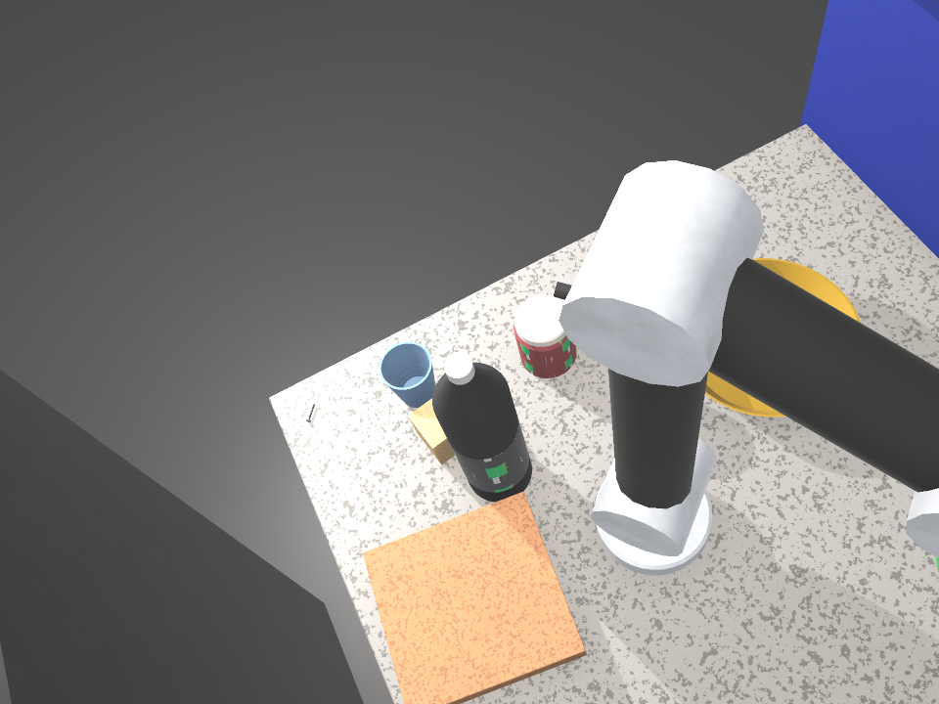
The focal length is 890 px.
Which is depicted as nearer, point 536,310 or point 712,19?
point 536,310

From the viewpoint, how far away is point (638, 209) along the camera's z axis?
1.969 ft

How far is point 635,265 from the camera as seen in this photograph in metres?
0.574

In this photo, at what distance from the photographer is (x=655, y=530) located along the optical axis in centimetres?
95.0

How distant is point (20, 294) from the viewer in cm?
270.4

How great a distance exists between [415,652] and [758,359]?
643 millimetres

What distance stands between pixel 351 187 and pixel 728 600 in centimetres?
192.7

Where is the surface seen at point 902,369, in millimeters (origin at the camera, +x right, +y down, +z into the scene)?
(293, 12, 600)

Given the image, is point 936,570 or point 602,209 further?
point 602,209

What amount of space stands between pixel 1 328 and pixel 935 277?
2.498 metres

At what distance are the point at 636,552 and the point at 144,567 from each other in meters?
0.631

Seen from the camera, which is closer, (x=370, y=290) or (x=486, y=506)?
(x=486, y=506)

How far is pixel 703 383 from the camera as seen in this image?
0.730m

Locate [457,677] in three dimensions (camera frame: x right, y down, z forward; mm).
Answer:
(-14, 383, 1044)

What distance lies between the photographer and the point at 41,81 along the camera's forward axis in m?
3.161

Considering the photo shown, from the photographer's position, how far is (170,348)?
2514 mm

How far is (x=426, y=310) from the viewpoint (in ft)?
7.970
